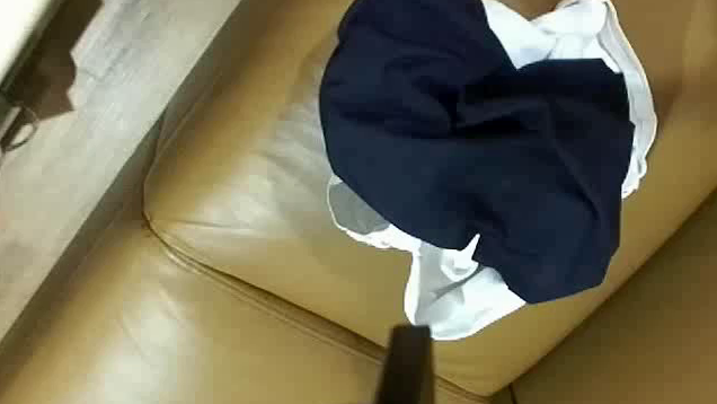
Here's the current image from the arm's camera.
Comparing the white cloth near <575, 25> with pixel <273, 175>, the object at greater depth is pixel <273, 175>.
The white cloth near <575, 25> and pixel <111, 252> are 21.0 inches apart.
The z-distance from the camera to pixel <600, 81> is 24.7 inches.
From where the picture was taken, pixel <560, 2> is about 29.0 inches away.
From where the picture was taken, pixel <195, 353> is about 36.8 inches away.
